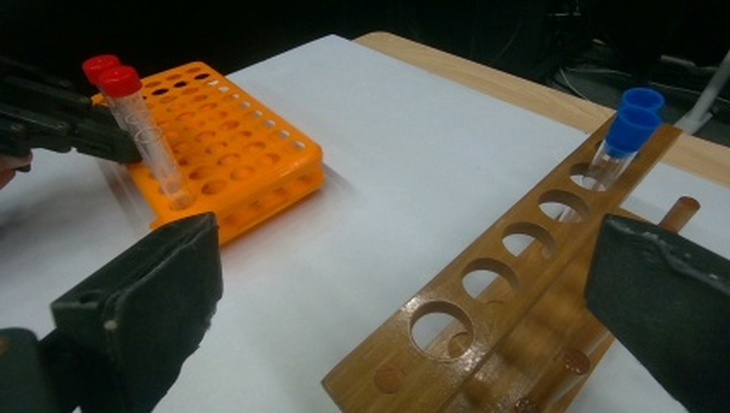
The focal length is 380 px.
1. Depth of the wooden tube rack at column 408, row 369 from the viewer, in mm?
129 mm
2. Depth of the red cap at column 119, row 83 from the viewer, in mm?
220 mm
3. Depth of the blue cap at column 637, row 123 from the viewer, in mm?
163 mm
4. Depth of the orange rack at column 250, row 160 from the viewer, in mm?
282 mm
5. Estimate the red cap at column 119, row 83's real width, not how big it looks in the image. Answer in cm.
2.1 cm
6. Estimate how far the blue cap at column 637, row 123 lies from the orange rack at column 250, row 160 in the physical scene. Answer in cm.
23.8 cm
